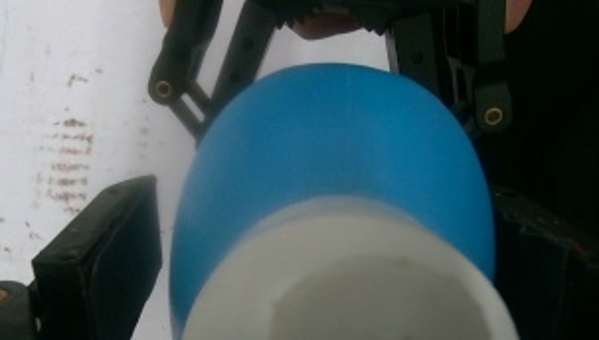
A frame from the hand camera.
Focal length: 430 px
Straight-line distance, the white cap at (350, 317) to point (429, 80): 0.072 m.
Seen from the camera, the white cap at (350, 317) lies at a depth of 0.050 m.
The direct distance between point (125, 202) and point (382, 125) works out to 0.067 m.
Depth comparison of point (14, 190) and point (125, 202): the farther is point (14, 190).
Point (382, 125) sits 0.075 m from the camera.
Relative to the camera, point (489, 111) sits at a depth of 0.111 m.
